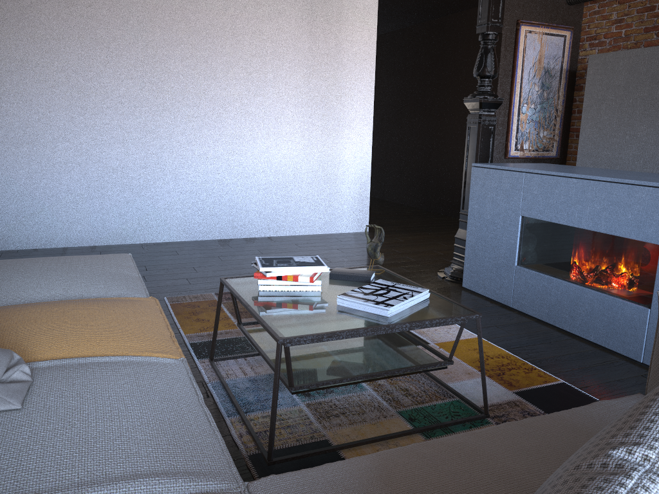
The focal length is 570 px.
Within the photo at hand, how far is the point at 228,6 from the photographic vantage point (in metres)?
4.91

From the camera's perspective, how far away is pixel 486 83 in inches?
152

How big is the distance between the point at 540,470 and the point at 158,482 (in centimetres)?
72

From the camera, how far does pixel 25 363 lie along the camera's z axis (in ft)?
4.56

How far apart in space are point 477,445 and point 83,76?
445 cm

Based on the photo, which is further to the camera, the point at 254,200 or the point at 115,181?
the point at 254,200

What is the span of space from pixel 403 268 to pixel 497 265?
0.97 metres

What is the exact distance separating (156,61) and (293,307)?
139 inches

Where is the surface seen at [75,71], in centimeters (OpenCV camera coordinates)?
(-202, -143, 454)

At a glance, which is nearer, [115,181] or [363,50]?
[115,181]

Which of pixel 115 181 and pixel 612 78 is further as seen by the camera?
pixel 612 78

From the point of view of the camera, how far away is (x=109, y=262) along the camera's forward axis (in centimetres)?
276

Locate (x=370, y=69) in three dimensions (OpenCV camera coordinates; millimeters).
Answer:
(398, -1767, 5552)

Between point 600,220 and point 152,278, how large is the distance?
2776 mm

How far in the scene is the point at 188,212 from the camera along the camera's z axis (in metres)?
5.13

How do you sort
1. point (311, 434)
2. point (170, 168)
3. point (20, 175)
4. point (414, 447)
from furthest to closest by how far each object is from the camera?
point (170, 168) → point (20, 175) → point (311, 434) → point (414, 447)

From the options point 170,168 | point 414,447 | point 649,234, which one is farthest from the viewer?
point 170,168

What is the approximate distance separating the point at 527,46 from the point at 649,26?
45.6 inches

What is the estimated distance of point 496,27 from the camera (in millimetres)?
3767

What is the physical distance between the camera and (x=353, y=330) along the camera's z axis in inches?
71.4

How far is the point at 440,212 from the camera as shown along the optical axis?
7312mm

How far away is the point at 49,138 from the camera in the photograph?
457cm

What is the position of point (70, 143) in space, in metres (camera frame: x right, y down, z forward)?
(-2.10, -0.87, 4.63)
